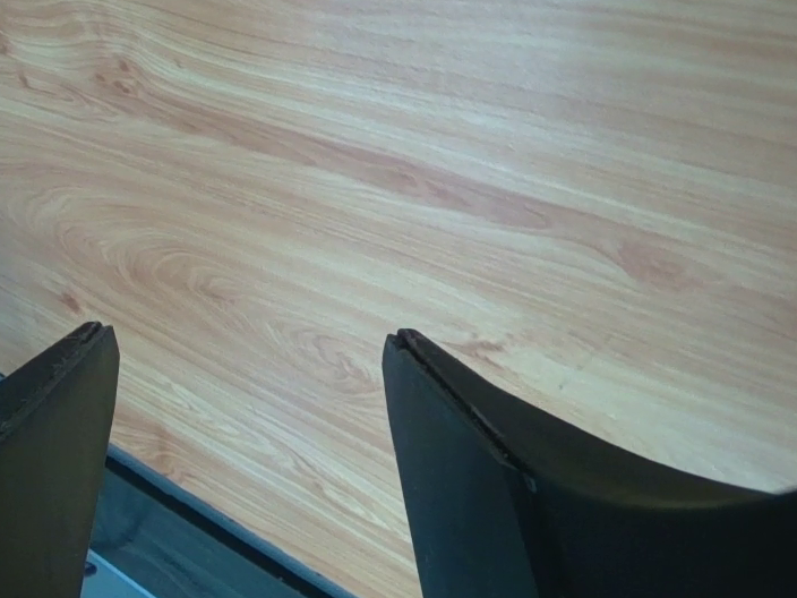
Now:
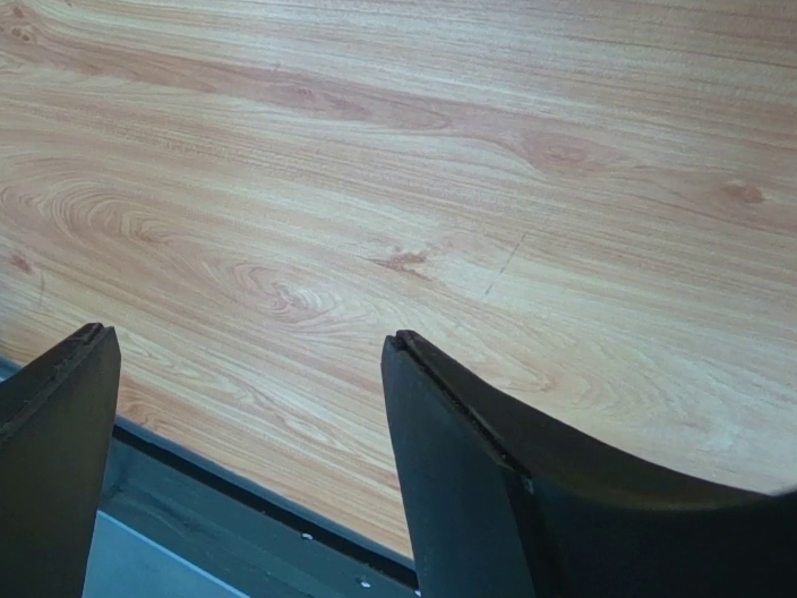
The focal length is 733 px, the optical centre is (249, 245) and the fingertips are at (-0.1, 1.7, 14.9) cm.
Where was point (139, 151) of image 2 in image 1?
[222, 210]
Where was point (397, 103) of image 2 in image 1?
[500, 199]
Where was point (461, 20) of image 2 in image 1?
[578, 132]
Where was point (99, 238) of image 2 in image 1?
[160, 287]
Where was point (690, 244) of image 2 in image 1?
[777, 366]
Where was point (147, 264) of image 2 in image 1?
[207, 319]
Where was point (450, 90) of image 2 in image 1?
[555, 194]
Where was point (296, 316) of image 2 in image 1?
[355, 388]
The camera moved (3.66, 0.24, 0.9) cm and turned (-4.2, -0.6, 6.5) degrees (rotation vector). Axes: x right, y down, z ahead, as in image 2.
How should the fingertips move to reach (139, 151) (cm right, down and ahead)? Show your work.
Same point in image 1: (222, 210)
Lens distortion: small
With the camera's turn undone = (222, 210) rotated by (4.2, 0.6, -6.5) degrees = (223, 159)
Shift in x = 223 - 139 = 84 px
Pixels from centre = 223 - 249 = -26 px
Depth = (focal length * move right - pixels from centre * move ahead) / shift = (733 * 3.66 - (-26) * 0.9) / 84 = (2682.78 - (-23.4)) / 84 = 2706.18 / 84 = 32.2 cm
Right of the camera = (x - centre x) * depth / focal length = (139 - 249) * 32.2 / 733 = -4.8 cm
Down from the camera = (y - centre y) * depth / focal length = (151 - 245) * 32.2 / 733 = -4.1 cm
From the fingertips = (right, down, depth) - fingertips = (-4.8, -4.1, 32.2) - (-0.1, 1.7, 14.9) = (-4.7, -5.8, 17.3) cm
Is that point where the fingertips would close? no
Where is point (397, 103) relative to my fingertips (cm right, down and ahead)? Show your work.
Same point in image 1: (500, 199)
Lens distortion: small
With the camera's turn undone = (500, 199) rotated by (4.2, 0.6, -6.5) degrees = (501, 116)
Shift in x = 501 - 397 = 104 px
Pixels from centre = 501 - 249 = 252 px
Depth = (focal length * move right - pixels from centre * move ahead) / shift = (733 * 3.66 - 252 * 0.9) / 104 = (2682.78 - 226.8) / 104 = 2455.98 / 104 = 23.6 cm
Right of the camera = (x - centre x) * depth / focal length = (397 - 249) * 23.6 / 733 = 4.8 cm
Down from the camera = (y - centre y) * depth / focal length = (103 - 245) * 23.6 / 733 = -4.6 cm
From the fingertips = (right, down, depth) - fingertips = (4.8, -4.6, 23.6) - (-0.1, 1.7, 14.9) = (4.9, -6.3, 8.7) cm
Is that point where the fingertips would close? no
